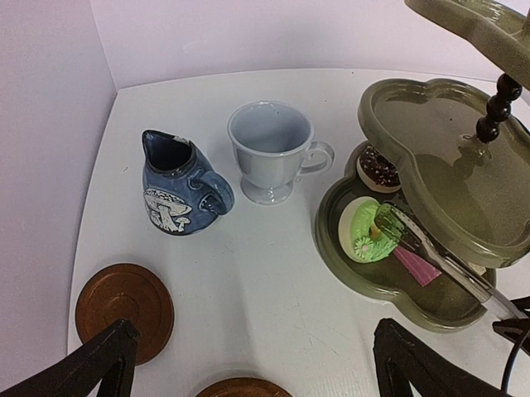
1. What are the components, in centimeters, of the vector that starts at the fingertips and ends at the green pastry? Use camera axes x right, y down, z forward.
(9.5, -2.5, 16.3)
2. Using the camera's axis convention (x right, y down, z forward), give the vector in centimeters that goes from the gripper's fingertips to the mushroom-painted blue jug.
(-7.5, -5.2, 17.4)
